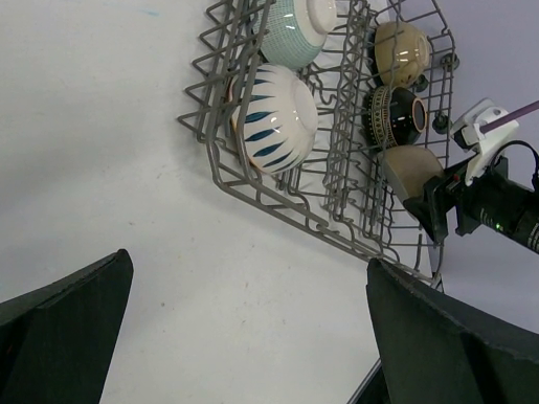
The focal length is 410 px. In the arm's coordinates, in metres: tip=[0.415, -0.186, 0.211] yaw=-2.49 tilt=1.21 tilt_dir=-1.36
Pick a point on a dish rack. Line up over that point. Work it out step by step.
Dish rack: at (336, 197)
Spot straight below the gripper: (42, 263)
Offset right in the image ≈ 0.368 m
Offset up in the image ≈ 0.098 m
Image right, in the arm's axes = (cos(yaw), sin(yaw)) = (cos(-2.49), sin(-2.49)) = (-0.795, -0.606)
Image up, in the arm's axes = (-sin(yaw), cos(yaw)) = (0.606, -0.795)
Move = offset right · image right + offset up · image up = 0.368 · (-0.795, -0.606) + 0.098 · (0.606, -0.795) = (-0.233, -0.301) m
Goal = tip + move = (0.415, -0.186) + (-0.233, -0.301) = (0.182, -0.487) m
Length of the move = √((-0.233)² + (-0.301)²) = 0.381 m
Lined up before moving (within 0.02 m)? 0.381 ≥ 0.02, so no
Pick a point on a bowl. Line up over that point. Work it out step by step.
Bowl: at (281, 118)
Spot straight below the gripper: (42, 263)
Offset right in the image ≈ 0.167 m
Offset up in the image ≈ 0.134 m
Image right, in the arm's axes = (cos(yaw), sin(yaw)) = (cos(-2.49), sin(-2.49)) = (-0.795, -0.606)
Image up, in the arm's axes = (-sin(yaw), cos(yaw)) = (0.606, -0.795)
Move = offset right · image right + offset up · image up = 0.167 · (-0.795, -0.606) + 0.134 · (0.606, -0.795) = (-0.052, -0.208) m
Goal = tip + move = (0.415, -0.186) + (-0.052, -0.208) = (0.363, -0.394) m
Length of the move = √((-0.052)² + (-0.208)²) = 0.214 m
Lined up before moving (within 0.02 m)? 0.214 ≥ 0.02, so no
